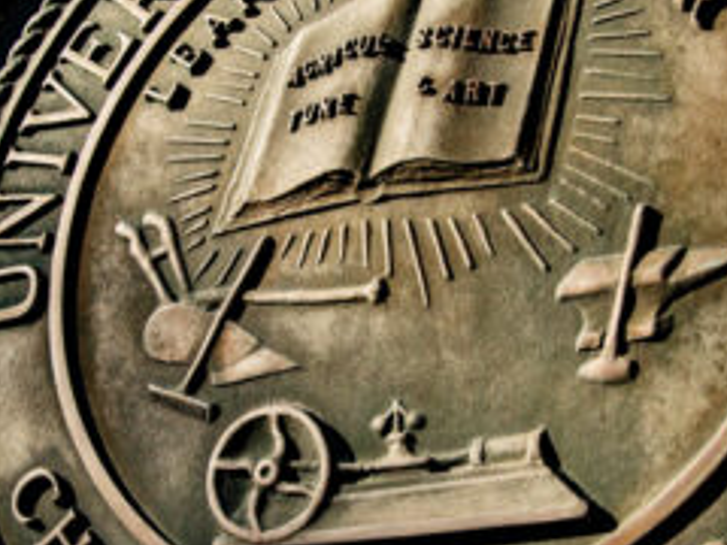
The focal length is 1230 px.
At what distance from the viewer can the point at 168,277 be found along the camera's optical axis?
5.39 ft

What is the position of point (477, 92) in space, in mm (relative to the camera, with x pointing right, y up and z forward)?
(139, 220, 1494)

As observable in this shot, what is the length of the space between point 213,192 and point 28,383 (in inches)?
14.1

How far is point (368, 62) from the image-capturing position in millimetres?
1580

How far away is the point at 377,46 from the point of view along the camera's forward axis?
159 centimetres

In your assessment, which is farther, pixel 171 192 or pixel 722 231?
pixel 171 192

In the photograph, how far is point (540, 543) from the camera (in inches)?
50.1

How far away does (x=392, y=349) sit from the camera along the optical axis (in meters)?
1.45

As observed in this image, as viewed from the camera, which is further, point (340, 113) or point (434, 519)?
point (340, 113)

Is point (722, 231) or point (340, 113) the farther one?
point (340, 113)

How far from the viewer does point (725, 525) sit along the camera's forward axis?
120cm

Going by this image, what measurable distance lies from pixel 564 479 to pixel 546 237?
0.93ft

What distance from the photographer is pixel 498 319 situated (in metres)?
1.40

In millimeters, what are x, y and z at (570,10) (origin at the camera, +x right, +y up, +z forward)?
(255, 321, 1496)

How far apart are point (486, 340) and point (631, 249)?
196 mm

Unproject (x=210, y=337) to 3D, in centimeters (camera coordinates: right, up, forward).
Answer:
(-19, -8, 156)

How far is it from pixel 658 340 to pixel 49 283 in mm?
864

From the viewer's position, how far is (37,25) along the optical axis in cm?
194

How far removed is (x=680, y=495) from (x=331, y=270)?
523 millimetres

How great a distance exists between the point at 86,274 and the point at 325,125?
408mm

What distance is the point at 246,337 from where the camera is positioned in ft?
5.05
